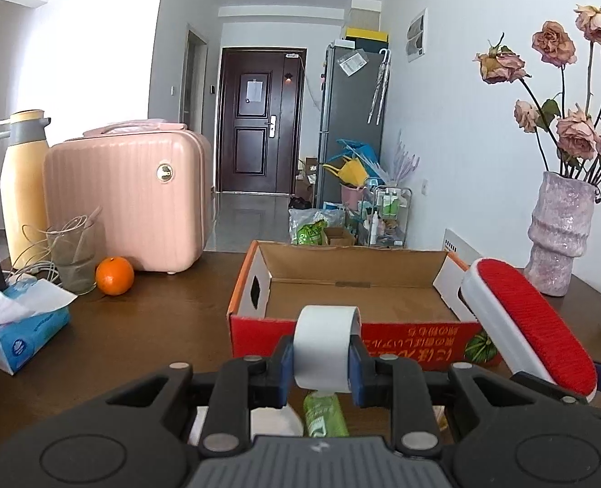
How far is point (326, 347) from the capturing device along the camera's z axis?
0.414 ft

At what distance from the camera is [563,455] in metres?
0.040

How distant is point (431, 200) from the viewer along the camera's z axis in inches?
70.70

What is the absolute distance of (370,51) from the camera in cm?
275.7

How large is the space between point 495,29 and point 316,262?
1.298 meters

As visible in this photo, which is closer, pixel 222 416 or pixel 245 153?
pixel 222 416

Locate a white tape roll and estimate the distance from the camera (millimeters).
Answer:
[324, 346], 126 millimeters

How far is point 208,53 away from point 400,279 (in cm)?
426.9

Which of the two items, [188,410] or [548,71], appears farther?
[548,71]

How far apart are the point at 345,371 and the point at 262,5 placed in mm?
4911

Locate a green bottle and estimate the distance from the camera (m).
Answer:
[323, 414], 0.259 m

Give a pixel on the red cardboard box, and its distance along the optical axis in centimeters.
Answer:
(407,339), 33.3 centimeters

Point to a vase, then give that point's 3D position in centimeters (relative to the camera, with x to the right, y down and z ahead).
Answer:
(559,234), at (49.0, -2.5, 50.9)

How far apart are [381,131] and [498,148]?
1.958 m

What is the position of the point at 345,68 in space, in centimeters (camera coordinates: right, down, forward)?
(38.8, -159.2, 277.0)

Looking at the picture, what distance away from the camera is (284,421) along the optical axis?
0.242 metres

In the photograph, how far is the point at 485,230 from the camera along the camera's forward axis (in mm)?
1217

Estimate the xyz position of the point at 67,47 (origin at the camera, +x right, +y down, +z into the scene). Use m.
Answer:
(-2.145, -1.804, 2.159)

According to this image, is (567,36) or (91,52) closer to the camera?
(567,36)

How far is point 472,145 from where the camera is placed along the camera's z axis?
133.1cm

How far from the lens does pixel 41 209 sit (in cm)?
51.1

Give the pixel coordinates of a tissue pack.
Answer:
(14, 331)
